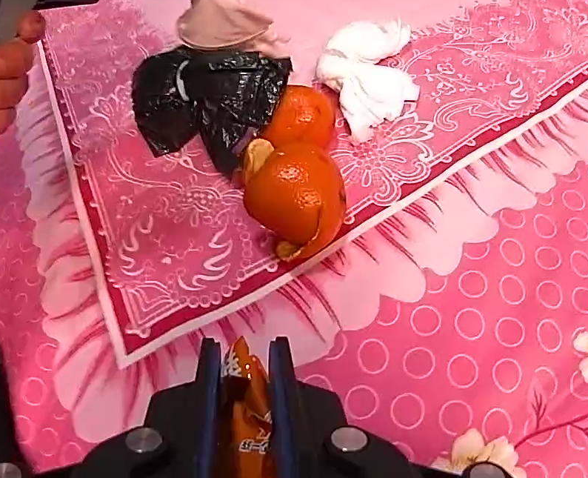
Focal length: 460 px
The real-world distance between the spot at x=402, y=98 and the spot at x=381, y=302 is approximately 145 mm.
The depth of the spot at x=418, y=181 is 247 mm.
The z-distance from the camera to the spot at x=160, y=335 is 210 mm.
